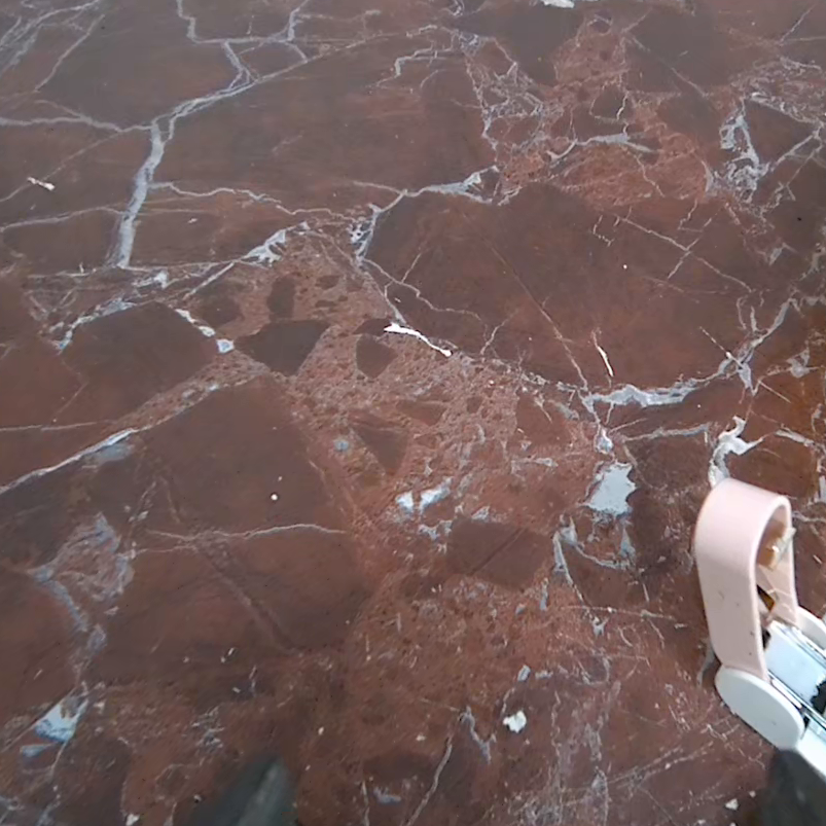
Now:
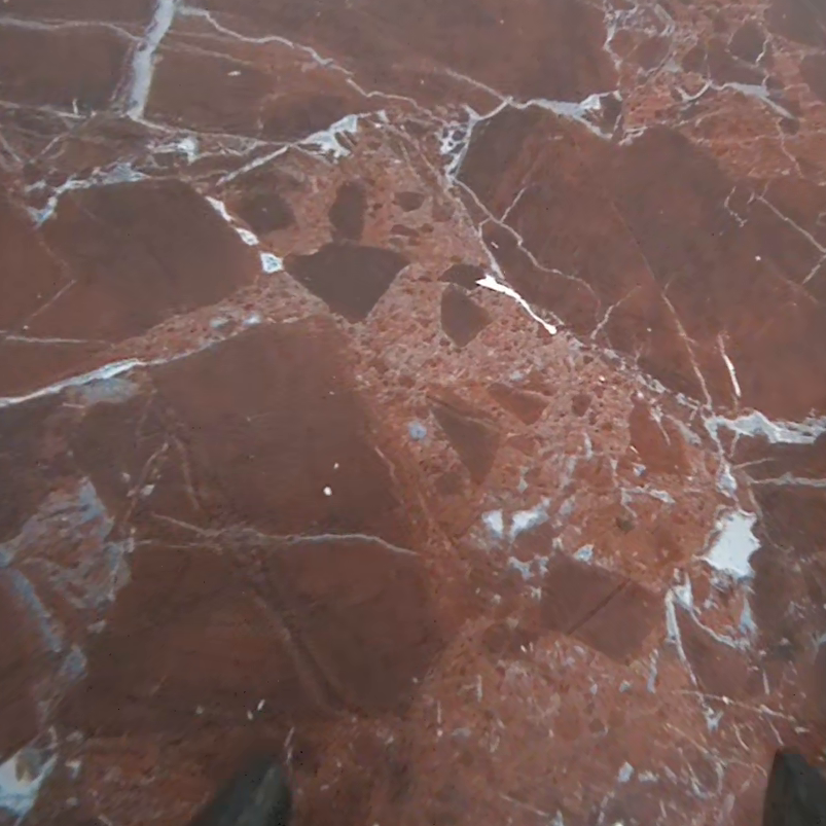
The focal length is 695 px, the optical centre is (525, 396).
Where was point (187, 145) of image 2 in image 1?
[161, 277]
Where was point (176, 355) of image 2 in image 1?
[159, 421]
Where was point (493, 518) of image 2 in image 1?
[405, 498]
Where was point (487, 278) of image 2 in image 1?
[392, 325]
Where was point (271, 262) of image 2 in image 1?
[225, 345]
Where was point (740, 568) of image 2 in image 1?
[618, 507]
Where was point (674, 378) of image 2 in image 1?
[553, 371]
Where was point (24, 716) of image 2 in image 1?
[64, 676]
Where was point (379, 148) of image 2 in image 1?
[303, 249]
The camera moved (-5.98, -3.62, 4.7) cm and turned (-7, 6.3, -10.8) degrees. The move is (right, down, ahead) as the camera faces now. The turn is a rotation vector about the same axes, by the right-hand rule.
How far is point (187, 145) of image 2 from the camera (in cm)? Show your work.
Same point in image 1: (161, 277)
Lens distortion: small, but non-square pixels can throw off triangulation
Estimated depth ≈ 19.5 cm
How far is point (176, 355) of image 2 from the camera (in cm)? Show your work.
Same point in image 1: (159, 421)
Lens distortion: small
With the camera's turn undone = (159, 421) rotated by (7, -6.3, 10.8) degrees = (61, 253)
Shift in x = 61 - 176 = -115 px
Pixels from centre = 61 - 525 = -464 px
Depth = (focal length × move right - pixels from centre × move ahead) / shift = (695 × (-5.98) - (-464) × 4.7) / (-115) = (-4156.1 - (-2180.8)) / (-115) = -1975.3 / (-115) = 17.2 cm
